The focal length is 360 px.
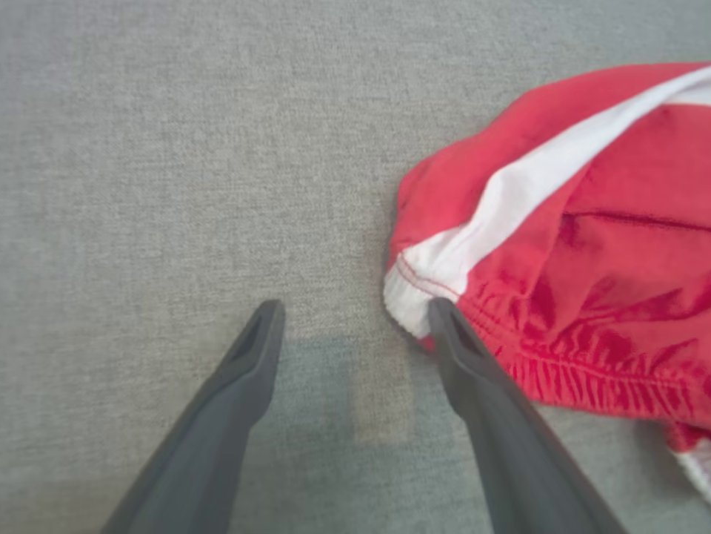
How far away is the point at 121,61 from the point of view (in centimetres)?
12.3

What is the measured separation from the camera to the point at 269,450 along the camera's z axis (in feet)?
0.333

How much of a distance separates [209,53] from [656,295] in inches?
6.76

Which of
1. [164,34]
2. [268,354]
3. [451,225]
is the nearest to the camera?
[268,354]

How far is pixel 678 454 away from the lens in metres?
0.114

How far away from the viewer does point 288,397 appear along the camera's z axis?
0.346 feet

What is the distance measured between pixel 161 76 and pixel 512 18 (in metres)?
0.155

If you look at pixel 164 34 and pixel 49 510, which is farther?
pixel 164 34

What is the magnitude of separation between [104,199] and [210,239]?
34 millimetres

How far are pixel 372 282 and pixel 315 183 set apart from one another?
3.8cm

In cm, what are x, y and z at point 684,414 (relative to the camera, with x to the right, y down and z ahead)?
(10.6, 4.8, 11.3)

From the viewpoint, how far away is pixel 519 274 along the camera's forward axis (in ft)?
0.362

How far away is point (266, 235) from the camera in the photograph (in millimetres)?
115

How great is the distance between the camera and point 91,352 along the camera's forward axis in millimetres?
99

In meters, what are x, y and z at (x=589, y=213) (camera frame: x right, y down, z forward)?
(0.077, -0.017, 0.117)

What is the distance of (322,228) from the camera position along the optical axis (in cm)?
11.9

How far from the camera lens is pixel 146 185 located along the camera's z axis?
0.369ft

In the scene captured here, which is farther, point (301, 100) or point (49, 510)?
point (301, 100)

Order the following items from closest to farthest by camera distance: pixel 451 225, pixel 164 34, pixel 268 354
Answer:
pixel 268 354, pixel 451 225, pixel 164 34

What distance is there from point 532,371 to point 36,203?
0.156 meters

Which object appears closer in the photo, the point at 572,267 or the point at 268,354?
the point at 268,354

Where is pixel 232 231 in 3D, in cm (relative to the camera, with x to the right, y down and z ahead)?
(-3.7, -1.1, 11.3)

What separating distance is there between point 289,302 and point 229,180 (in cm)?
4.4
